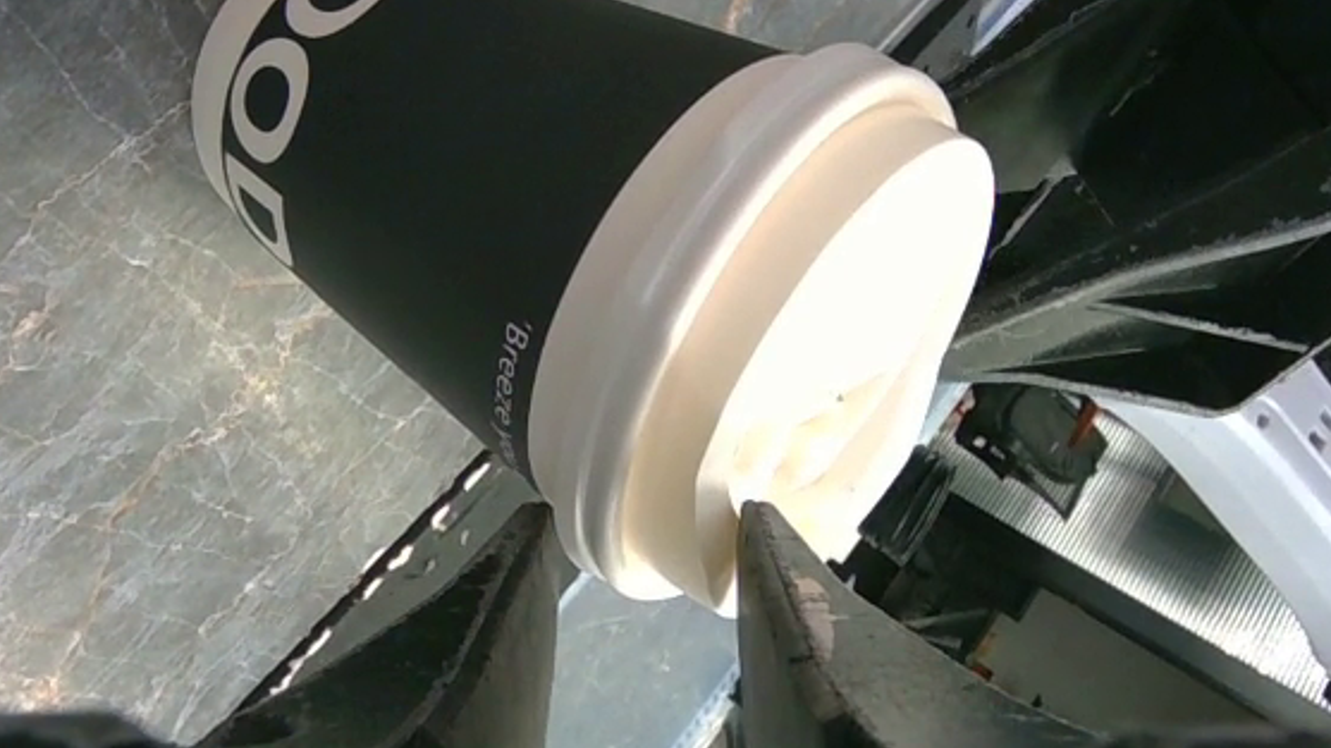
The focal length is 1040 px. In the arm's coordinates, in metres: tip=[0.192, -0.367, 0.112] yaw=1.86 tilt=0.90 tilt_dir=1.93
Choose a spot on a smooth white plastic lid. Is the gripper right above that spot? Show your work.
Smooth white plastic lid: at (782, 259)
Going straight down, the gripper lands at: (200, 226)
Gap right in the image ≈ 0.015 m
Gap up in the image ≈ 0.044 m (measured in the arm's xy plane; from this camera angle, the point appears below the landing spot)
Image right, in the arm's axes = (cos(yaw), sin(yaw)) = (cos(1.86), sin(1.86)) = (-0.285, 0.958)
Image up, in the arm's axes = (-sin(yaw), cos(yaw)) = (-0.958, -0.285)
Move = gap right × image right + gap up × image up = 0.015 × (-0.285, 0.958) + 0.044 × (-0.958, -0.285) = (-0.046, 0.002) m
Goal = tip + move = (0.192, -0.367) + (-0.046, 0.002) = (0.146, -0.365) m
Distance to move = √((-0.046)² + 0.002²) = 0.046 m
Lined up (within 0.02 m)? 0.046 ≥ 0.02, so no
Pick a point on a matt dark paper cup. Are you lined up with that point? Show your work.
Matt dark paper cup: at (612, 206)
Going straight down, the gripper lands at: (200, 226)
Gap right in the image ≈ 0.010 m
Gap up in the image ≈ 0.044 m
Image right, in the arm's axes = (cos(yaw), sin(yaw)) = (cos(1.86), sin(1.86)) = (-0.285, 0.958)
Image up, in the arm's axes = (-sin(yaw), cos(yaw)) = (-0.958, -0.285)
Move = gap right × image right + gap up × image up = 0.010 × (-0.285, 0.958) + 0.044 × (-0.958, -0.285) = (-0.045, -0.003) m
Goal = tip + move = (0.192, -0.367) + (-0.045, -0.003) = (0.147, -0.370) m
Distance to move = √((-0.045)² + (-0.003)²) = 0.045 m
Lined up (within 0.02 m)? 0.045 ≥ 0.02, so no
